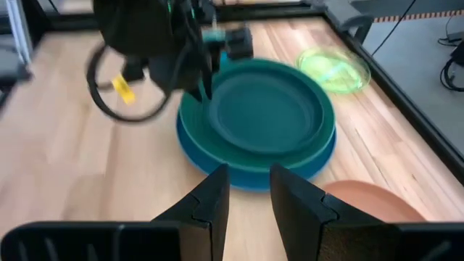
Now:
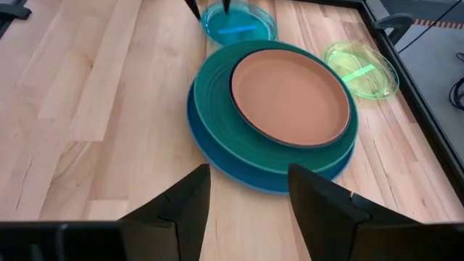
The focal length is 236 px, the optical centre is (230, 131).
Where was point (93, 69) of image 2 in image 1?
[90, 113]
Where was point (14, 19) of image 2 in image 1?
[18, 81]
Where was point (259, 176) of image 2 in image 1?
[250, 179]
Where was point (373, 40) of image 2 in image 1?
[341, 41]
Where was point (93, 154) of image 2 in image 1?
[98, 186]
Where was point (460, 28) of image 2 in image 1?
[430, 17]
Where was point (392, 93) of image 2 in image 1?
[366, 84]
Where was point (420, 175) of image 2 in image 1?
[407, 153]
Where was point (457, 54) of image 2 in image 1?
[439, 40]
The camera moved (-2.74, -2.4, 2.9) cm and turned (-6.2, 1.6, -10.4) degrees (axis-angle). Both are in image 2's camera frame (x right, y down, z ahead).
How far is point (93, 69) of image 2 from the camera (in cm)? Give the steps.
In image 1: (90, 113)
Lens distortion: small
With the camera's turn undone = (90, 113) rotated by (6.2, -1.6, 10.4) degrees = (86, 60)
Parallax in y = 60 − 69 = -9 px, too small to triangulate
Estimated depth ≈ 36.8 cm
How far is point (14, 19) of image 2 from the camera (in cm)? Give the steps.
In image 1: (18, 81)
Lens distortion: small
With the camera's turn undone = (18, 81) rotated by (6.2, -1.6, 10.4) degrees = (13, 11)
Parallax in y = 11 − 19 = -8 px, too small to triangulate
Estimated depth ≈ 39.4 cm
